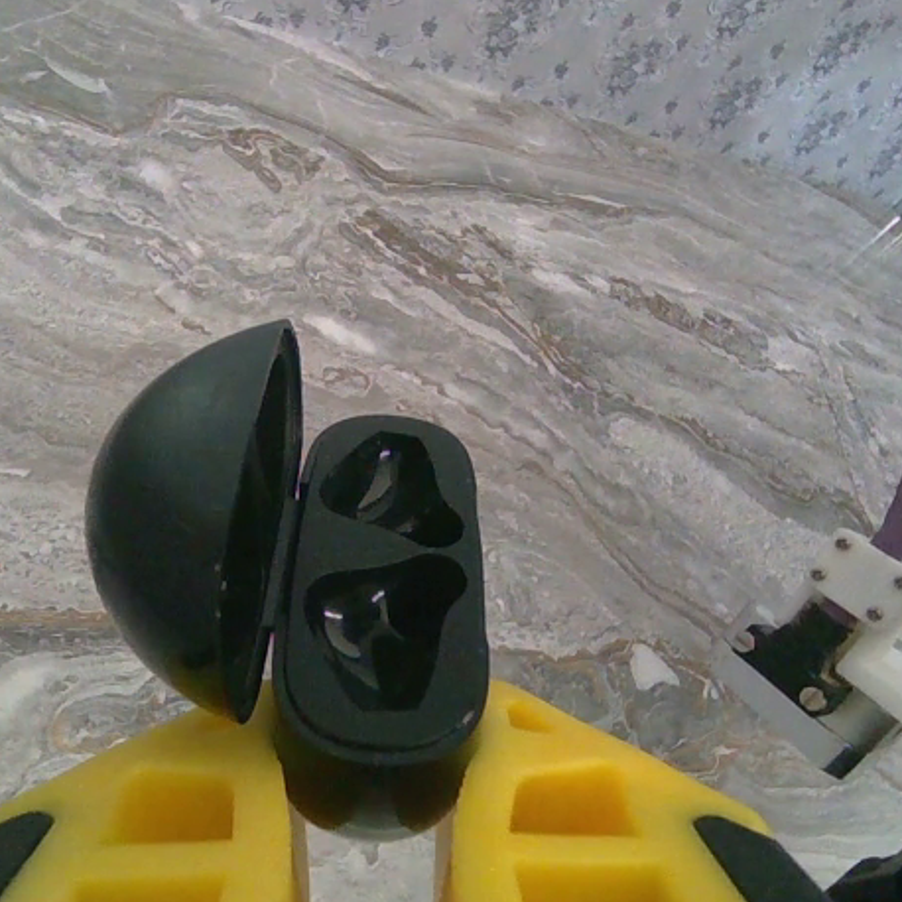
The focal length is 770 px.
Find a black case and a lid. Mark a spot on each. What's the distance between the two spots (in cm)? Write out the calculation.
Black case: pixel (379, 603), depth ≈ 8.0 cm
Lid: pixel (192, 515), depth ≈ 6.6 cm
Gap in the image plane ≈ 2.0 cm
Depth gap = 8.0 − 6.6 = 1.4 cm
Total distance = √(gap in the image plane² + depth gap²) = √(2.0² + 1.4²) = 2.4 cm
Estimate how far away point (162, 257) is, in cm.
31.5
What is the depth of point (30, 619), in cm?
21.0
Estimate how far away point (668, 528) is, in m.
0.34
